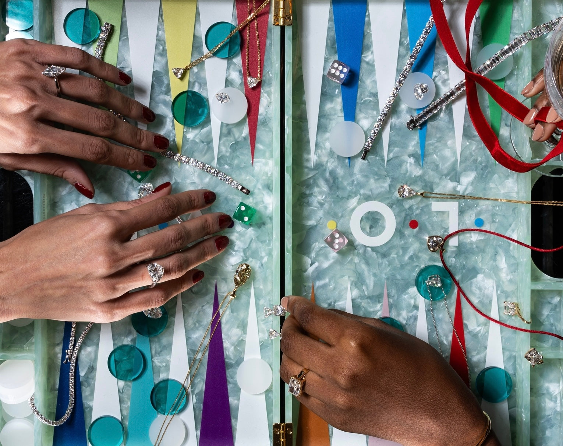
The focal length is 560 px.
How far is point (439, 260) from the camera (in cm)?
46.9
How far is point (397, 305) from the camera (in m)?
0.469
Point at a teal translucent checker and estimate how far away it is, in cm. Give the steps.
Position in the image: (190, 108)
Endpoints: (172, 102), (208, 113)
Span in the image = sqrt((208 - 172)^2 + (113 - 102)^2) = 38 px
True span: about 3.1 cm
Depth = focal length * true span / span in the image = 560 * 3.1 / 38 = 45.7 cm
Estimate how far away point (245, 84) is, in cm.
46.3
